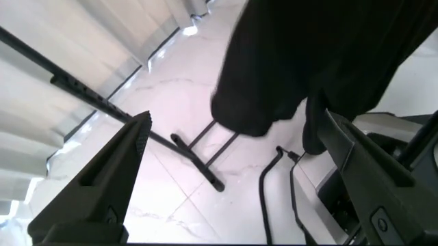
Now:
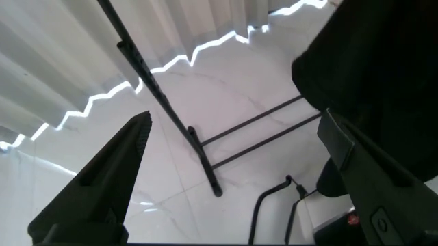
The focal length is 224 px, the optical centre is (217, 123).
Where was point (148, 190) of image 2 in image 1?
[153, 210]
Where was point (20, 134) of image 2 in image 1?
[12, 201]
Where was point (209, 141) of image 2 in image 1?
[195, 141]
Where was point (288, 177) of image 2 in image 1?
[278, 148]
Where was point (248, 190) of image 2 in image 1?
[248, 174]
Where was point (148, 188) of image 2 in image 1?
[152, 207]
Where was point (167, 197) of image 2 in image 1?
[173, 209]
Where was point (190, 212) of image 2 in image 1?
[200, 215]
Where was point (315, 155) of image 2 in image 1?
[299, 117]
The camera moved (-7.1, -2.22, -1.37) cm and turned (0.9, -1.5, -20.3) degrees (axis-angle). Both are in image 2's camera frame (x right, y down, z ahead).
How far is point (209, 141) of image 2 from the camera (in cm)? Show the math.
In image 1: (195, 141)
Lens distortion: small
With the camera's turn undone = (195, 141) rotated by (-0.9, 1.5, 20.3) degrees = (195, 137)
Parallax in x = 195 - 209 = -14 px
Pixels from centre = 195 - 217 = -22 px
Depth = (focal length × move right - pixels from centre × move ahead) / parallax = (224 × (-7.1) - (-22) × (-1.37)) / (-14) = (-1590.4 - 30.14) / (-14) = -1620.54 / (-14) = 115.8 cm
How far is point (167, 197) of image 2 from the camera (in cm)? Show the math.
In image 1: (173, 209)
Lens distortion: small
With the camera's turn undone = (173, 209) rotated by (-0.9, 1.5, 20.3) degrees = (151, 193)
Parallax in x = 151 - 167 = -16 px
Pixels from centre = 151 - 217 = -66 px
Depth = (focal length × move right - pixels from centre × move ahead) / parallax = (224 × (-7.1) - (-66) × (-1.37)) / (-16) = (-1590.4 - 90.42) / (-16) = -1680.82 / (-16) = 105.1 cm
